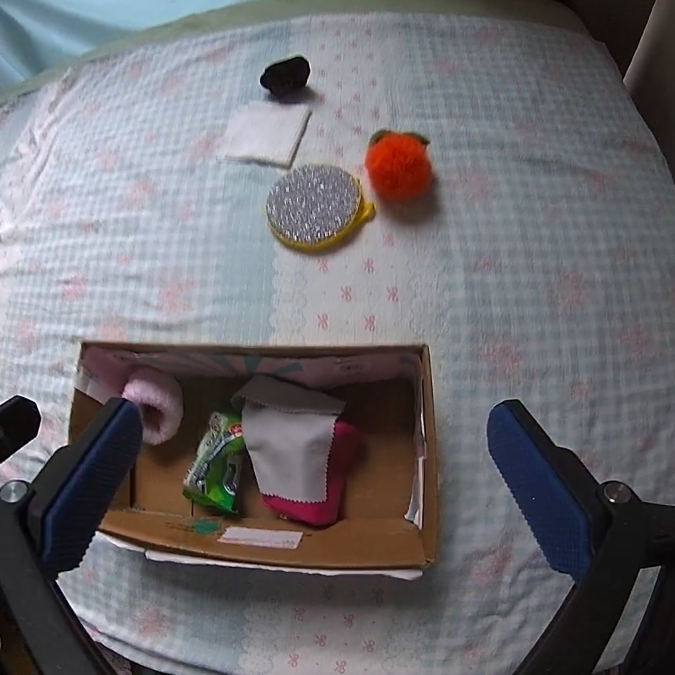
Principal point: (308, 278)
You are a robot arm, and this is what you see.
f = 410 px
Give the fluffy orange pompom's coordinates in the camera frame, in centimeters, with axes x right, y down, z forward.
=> (8.8, -12.7, 40.1)
